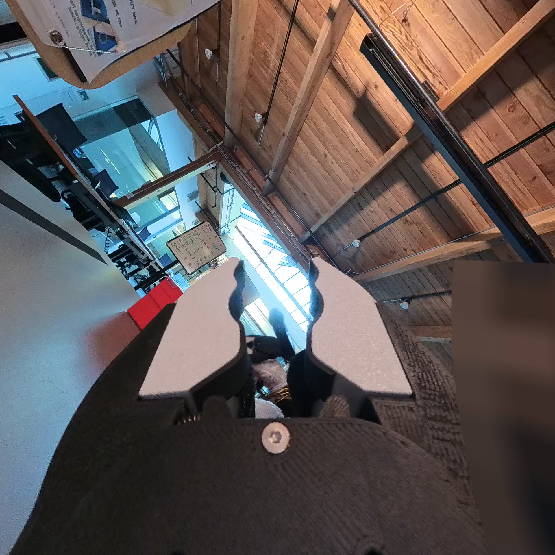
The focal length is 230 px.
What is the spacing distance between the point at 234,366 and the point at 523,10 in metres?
2.708

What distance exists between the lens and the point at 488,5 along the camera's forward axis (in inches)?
61.12

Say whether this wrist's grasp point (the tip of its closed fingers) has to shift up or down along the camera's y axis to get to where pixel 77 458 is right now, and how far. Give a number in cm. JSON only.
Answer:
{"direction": "down", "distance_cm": 4.8}

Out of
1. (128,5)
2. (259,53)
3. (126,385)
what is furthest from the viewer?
(259,53)

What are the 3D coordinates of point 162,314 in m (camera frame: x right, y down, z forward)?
(-0.043, 0.014, 0.087)

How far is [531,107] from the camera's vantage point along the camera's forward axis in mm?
1669

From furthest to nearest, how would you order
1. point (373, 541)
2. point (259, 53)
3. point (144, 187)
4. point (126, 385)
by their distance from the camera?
1. point (144, 187)
2. point (259, 53)
3. point (126, 385)
4. point (373, 541)

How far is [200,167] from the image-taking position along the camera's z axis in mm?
4673

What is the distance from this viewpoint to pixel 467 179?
1834mm

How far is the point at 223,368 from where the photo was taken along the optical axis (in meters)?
0.068

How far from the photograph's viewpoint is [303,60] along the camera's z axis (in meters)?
2.755

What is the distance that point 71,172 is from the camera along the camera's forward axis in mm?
1883

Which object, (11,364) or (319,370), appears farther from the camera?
(11,364)

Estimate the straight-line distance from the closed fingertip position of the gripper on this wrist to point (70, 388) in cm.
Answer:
18.3

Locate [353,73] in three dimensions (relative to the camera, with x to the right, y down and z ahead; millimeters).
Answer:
(792, -2118, 2422)

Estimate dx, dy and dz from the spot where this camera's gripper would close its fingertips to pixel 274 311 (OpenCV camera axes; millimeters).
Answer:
(-6, 81, 349)

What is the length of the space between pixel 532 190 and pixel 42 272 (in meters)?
2.974

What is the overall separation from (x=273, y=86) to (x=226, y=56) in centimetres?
113.9

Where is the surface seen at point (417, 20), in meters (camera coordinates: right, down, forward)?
(1.110, -2.031, 1.841)

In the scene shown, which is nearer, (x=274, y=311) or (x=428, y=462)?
(x=428, y=462)

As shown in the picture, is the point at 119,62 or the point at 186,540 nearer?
the point at 186,540

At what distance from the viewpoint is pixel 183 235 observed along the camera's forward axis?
1530 millimetres

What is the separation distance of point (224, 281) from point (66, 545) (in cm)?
8.0

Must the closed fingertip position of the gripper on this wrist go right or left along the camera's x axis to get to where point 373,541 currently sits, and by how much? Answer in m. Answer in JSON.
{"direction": "right", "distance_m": 0.016}

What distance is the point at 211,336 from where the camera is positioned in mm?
78

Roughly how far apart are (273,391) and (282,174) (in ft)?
14.576

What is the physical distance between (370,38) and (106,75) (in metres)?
2.373
